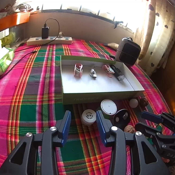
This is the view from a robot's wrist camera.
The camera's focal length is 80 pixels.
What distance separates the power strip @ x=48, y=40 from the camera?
Roughly 344 millimetres.

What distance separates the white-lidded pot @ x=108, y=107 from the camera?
Roughly 147 millimetres.

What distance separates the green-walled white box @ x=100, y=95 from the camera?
Roughly 161 millimetres.

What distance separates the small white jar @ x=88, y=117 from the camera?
Roughly 136 millimetres.

